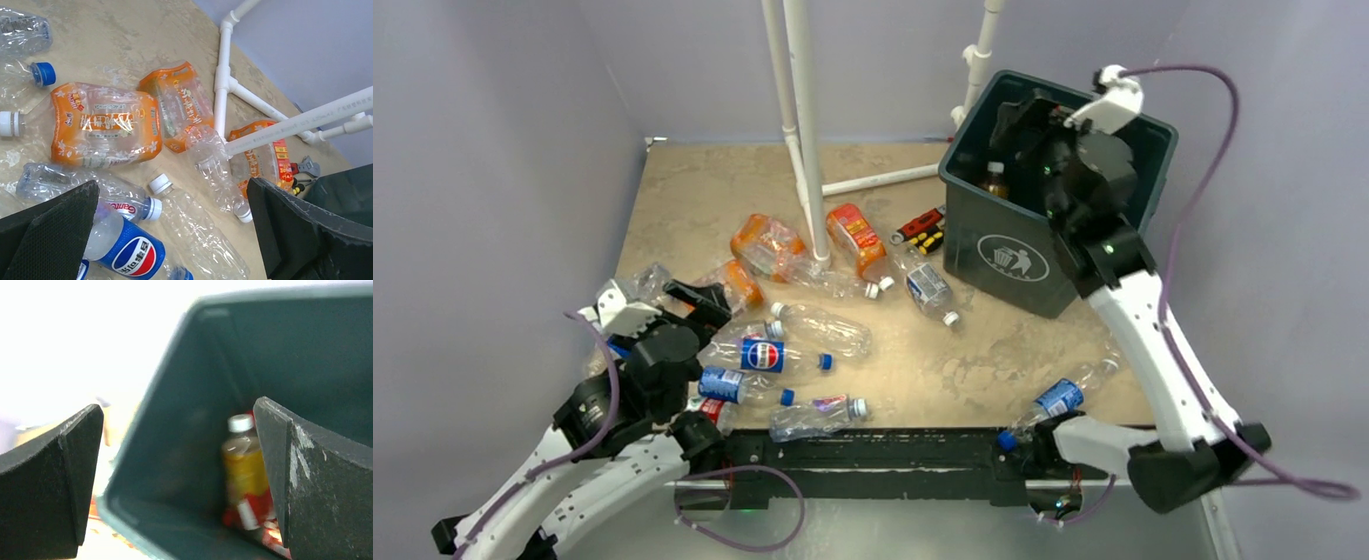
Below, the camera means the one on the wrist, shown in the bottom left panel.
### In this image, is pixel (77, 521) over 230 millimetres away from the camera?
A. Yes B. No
B

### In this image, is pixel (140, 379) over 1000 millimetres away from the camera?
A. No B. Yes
A

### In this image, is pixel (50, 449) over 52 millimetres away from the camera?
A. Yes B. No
A

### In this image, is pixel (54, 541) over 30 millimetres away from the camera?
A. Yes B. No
A

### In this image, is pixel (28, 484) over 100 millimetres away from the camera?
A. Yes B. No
B

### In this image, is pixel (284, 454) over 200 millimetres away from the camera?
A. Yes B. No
B

